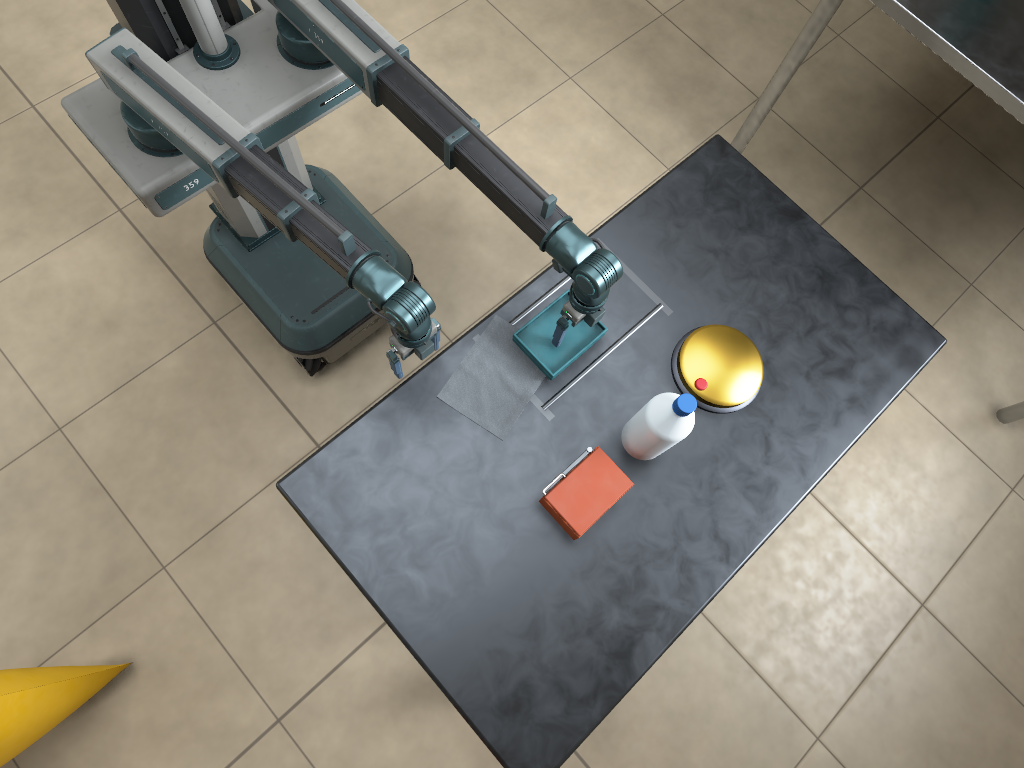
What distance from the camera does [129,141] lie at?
47.52 inches

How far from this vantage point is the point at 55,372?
2004mm

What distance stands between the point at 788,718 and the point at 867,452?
89.8 cm

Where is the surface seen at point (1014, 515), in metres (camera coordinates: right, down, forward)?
(1.694, 0.443, 2.150)

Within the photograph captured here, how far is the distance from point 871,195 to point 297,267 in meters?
2.178

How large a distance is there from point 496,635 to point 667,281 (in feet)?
2.690

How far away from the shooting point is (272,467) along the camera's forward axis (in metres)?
1.975

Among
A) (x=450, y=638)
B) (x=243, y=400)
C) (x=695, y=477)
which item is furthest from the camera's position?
(x=243, y=400)

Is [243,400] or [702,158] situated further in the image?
[243,400]

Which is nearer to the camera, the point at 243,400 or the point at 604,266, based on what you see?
the point at 604,266

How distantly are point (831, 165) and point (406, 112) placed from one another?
205.7cm

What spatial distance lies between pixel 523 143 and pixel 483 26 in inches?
22.90

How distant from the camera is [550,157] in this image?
242.7cm

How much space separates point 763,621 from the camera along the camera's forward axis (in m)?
1.967

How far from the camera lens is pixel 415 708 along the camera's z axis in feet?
5.920

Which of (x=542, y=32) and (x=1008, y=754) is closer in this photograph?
(x=1008, y=754)

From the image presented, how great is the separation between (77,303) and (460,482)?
162.8 cm

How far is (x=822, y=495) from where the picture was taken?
2110 millimetres

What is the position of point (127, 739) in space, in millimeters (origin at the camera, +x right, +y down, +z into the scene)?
(-1035, 957, 1718)

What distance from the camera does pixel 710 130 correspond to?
2.537 meters

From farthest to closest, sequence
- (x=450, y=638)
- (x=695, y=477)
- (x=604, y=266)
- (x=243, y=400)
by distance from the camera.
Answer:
(x=243, y=400)
(x=695, y=477)
(x=450, y=638)
(x=604, y=266)

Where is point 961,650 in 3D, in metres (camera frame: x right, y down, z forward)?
(1.405, 0.833, 1.995)

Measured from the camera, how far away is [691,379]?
1304mm
